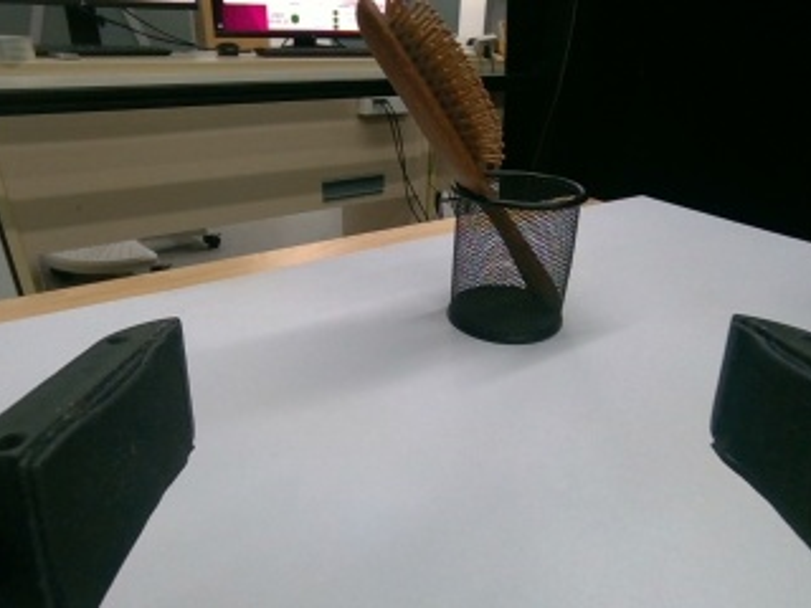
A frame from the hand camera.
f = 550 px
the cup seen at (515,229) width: 7.6 cm
